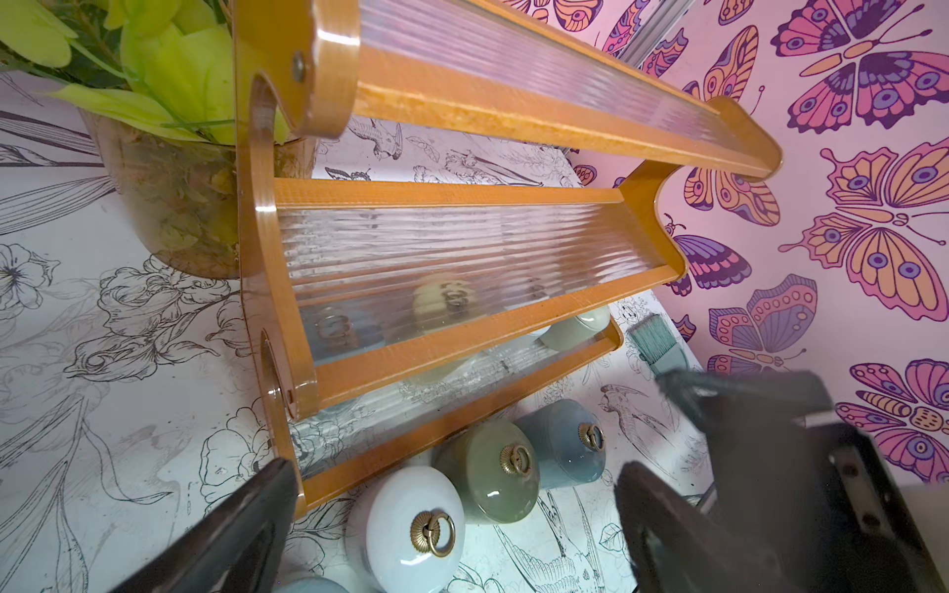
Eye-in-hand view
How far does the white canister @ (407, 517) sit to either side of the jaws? 1.4 in left, approximately.
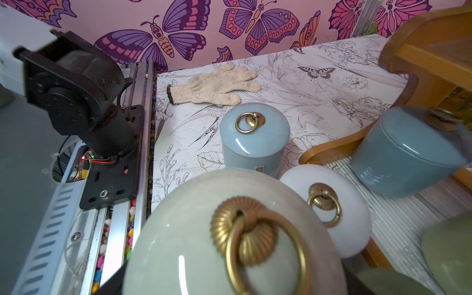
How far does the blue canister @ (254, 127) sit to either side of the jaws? 0.9 in right, approximately.
